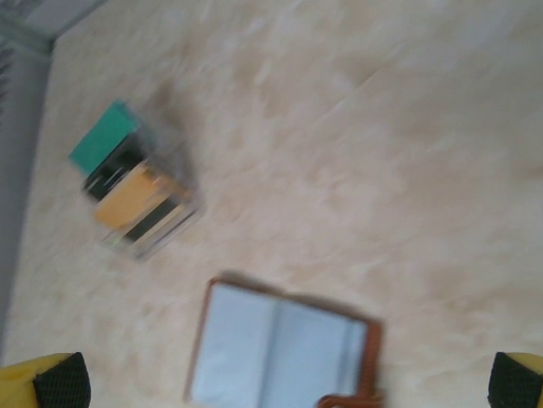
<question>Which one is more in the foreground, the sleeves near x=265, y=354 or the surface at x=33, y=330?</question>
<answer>sleeves near x=265, y=354</answer>
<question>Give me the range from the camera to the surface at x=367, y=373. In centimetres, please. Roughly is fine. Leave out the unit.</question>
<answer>26</answer>
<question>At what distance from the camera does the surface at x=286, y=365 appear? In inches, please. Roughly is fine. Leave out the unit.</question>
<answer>11</answer>
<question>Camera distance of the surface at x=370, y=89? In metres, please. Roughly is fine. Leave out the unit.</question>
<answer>0.30</answer>
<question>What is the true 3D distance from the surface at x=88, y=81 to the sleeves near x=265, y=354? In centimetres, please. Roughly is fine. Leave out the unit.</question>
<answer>51</answer>
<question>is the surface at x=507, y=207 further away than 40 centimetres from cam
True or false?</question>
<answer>False.</answer>
